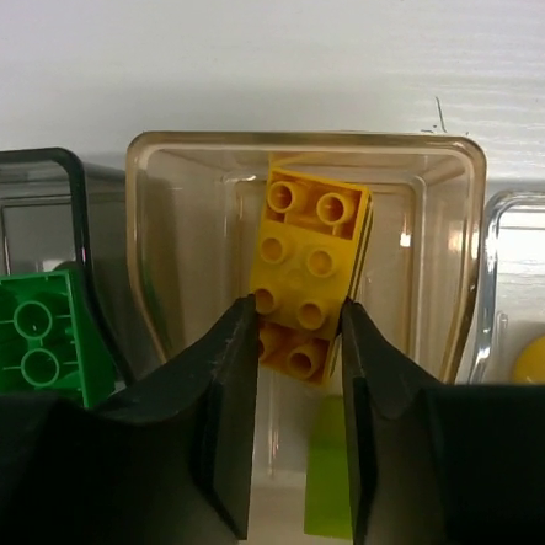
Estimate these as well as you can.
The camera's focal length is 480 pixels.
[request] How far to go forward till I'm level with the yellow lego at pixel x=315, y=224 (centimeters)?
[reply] About 1.3 centimeters, forward only.
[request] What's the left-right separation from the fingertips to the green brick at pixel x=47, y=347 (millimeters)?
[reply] 85 millimeters to the left to line up with the green brick at pixel x=47, y=347.
